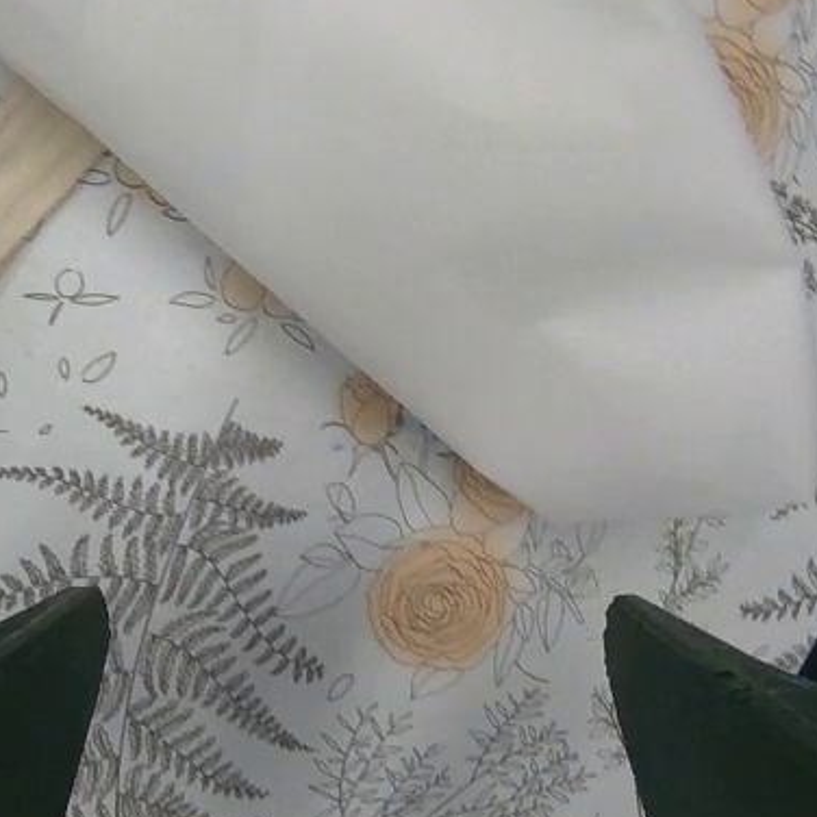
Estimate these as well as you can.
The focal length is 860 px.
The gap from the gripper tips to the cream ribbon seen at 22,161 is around 13.3 centimetres.
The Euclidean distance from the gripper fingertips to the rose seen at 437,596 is 8.8 centimetres.
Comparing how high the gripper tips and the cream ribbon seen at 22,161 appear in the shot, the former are lower.
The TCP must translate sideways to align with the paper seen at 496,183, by 2.5 centimetres to the right.
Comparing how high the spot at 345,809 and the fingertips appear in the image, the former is lower.
